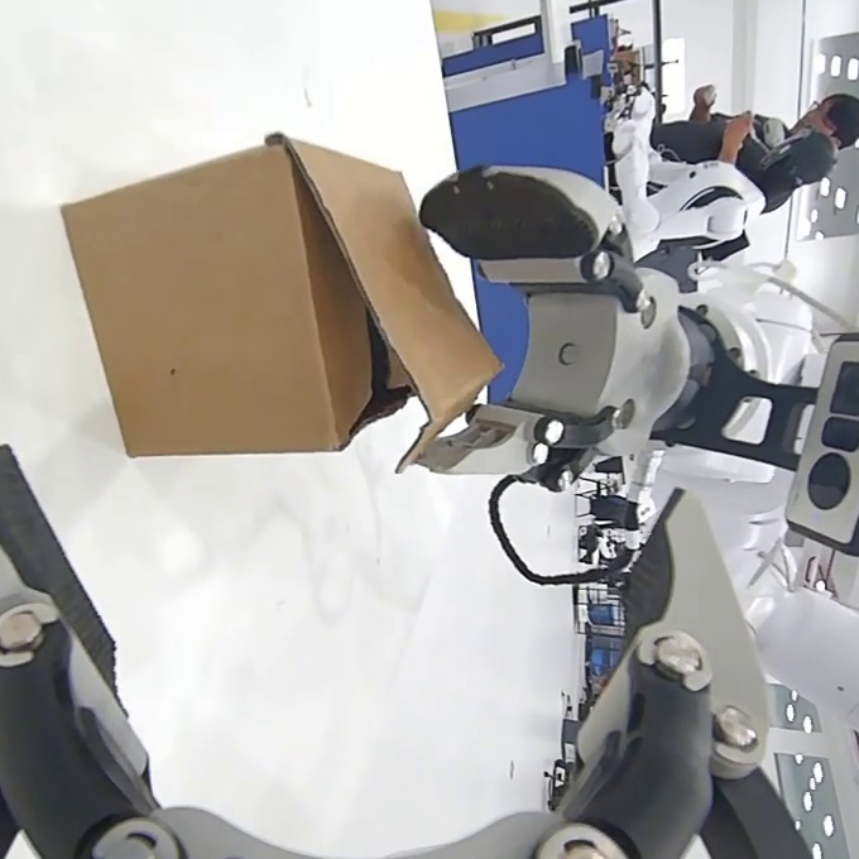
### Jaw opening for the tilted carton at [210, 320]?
11.4 cm

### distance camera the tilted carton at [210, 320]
17.4 cm

